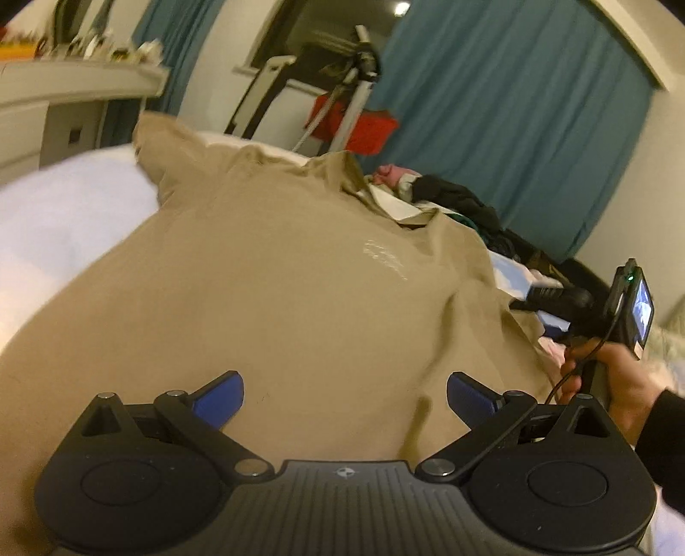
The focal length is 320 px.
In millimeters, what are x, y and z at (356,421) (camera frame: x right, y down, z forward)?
(6, 66, 165)

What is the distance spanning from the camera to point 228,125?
1238 millimetres

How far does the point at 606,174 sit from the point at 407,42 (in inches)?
61.17

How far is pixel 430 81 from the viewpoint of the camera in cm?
132.7

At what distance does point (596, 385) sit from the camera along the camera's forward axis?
9.44 inches

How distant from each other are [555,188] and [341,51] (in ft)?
4.969

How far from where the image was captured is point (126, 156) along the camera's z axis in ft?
0.971

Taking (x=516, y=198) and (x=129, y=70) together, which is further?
(x=516, y=198)

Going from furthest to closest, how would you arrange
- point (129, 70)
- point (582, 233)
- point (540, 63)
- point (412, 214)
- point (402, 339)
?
point (582, 233)
point (540, 63)
point (129, 70)
point (412, 214)
point (402, 339)

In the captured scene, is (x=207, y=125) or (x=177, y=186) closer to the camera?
(x=177, y=186)

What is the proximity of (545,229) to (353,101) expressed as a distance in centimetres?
150.2

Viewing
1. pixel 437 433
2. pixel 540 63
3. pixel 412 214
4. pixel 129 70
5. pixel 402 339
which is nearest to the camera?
pixel 437 433

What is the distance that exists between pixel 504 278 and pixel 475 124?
1.319 metres

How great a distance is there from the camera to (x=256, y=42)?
4.163 feet

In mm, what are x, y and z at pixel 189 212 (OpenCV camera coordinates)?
(-138, -77, 251)

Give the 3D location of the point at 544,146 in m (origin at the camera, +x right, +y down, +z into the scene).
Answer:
(1.168, -0.899, 1.452)

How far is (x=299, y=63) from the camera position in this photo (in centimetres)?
142.7

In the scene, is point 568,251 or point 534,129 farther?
point 568,251

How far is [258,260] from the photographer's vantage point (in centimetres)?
24.3

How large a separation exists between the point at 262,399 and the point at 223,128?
5.930 feet

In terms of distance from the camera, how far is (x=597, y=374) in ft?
0.801

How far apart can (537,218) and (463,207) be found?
82.2 centimetres

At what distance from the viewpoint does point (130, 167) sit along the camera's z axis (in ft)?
0.916
